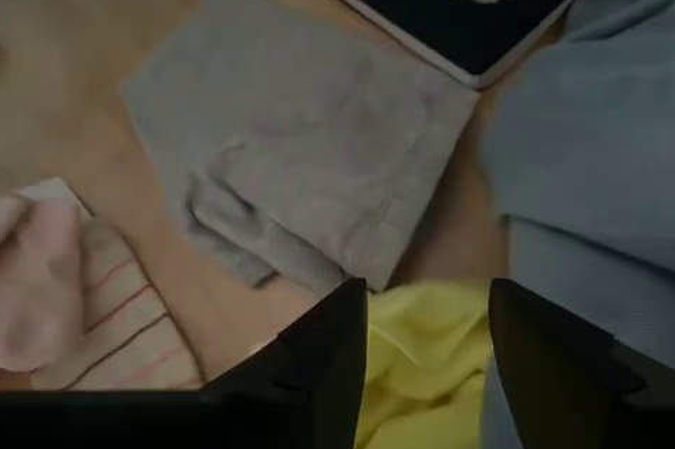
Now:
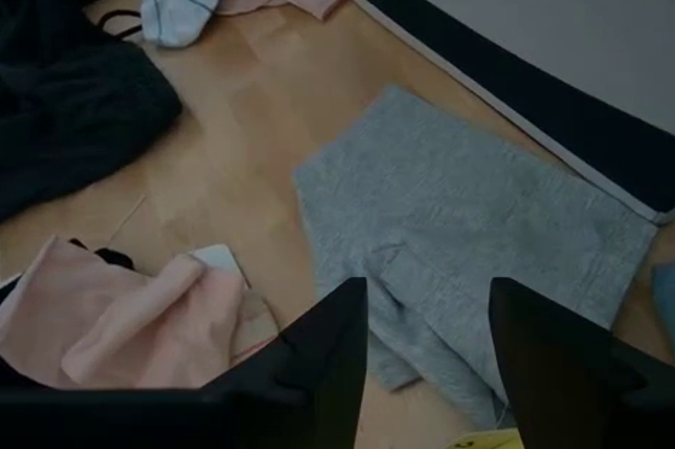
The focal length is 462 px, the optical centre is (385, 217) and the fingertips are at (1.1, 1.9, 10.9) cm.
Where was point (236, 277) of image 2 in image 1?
[71, 208]
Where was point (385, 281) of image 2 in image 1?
[230, 183]
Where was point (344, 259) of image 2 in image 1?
[187, 169]
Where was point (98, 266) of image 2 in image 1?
out of view
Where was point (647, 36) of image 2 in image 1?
out of view
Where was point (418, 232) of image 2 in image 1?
[258, 131]
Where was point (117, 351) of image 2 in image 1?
out of view
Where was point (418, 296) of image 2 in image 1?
[262, 192]
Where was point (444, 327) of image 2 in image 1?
[288, 217]
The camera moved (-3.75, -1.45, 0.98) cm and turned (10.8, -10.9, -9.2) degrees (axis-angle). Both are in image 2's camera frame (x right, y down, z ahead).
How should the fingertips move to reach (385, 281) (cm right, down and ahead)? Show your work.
Match in image 1: (230, 183)
Lens distortion: small
With the camera's turn undone = (230, 183) rotated by (-10.8, 10.9, 9.2) degrees = (323, 253)
Shift in x = 323 - 385 = -62 px
Pixels from centre = 323 - 385 = -62 px
Depth = (focal length × move right - pixels from centre × move ahead) / shift = (462 × (-3.75) - (-62) × 0.98) / (-62) = (-1732.5 - (-60.76)) / (-62) = -1671.74 / (-62) = 27.0 cm
Right of the camera = (x - centre x) × depth / focal length = (385 - 385) × 27.0 / 462 = 0.0 cm
Down from the camera = (y - centre y) × depth / focal length = (281 - 217) × 27.0 / 462 = 3.7 cm
Offset = (right, down, depth) - fingertips = (0.0, 3.7, 27.0) - (1.1, 1.9, 10.9) = (-1.1, 1.8, 16.1) cm
Between the fingers? no
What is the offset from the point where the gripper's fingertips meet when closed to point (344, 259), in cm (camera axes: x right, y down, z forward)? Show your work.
Match in image 1: (187, 169)
Lens distortion: small
With the camera's turn undone = (187, 169) rotated by (-10.8, 10.9, 9.2) degrees = (288, 234)
Shift in x = 288 - 344 = -56 px
Pixels from centre = 288 - 385 = -97 px
Depth = (focal length × move right - pixels from centre × move ahead) / shift = (462 × (-3.75) - (-97) × 0.98) / (-56) = (-1732.5 - (-95.06)) / (-56) = -1637.44 / (-56) = 29.2 cm
Right of the camera = (x - centre x) × depth / focal length = (344 - 385) × 29.2 / 462 = -2.6 cm
Down from the camera = (y - centre y) × depth / focal length = (259 - 217) × 29.2 / 462 = 2.7 cm
Offset = (right, down, depth) - fingertips = (-2.6, 2.7, 29.2) - (1.1, 1.9, 10.9) = (-3.7, 0.8, 18.3) cm
Between the fingers? no
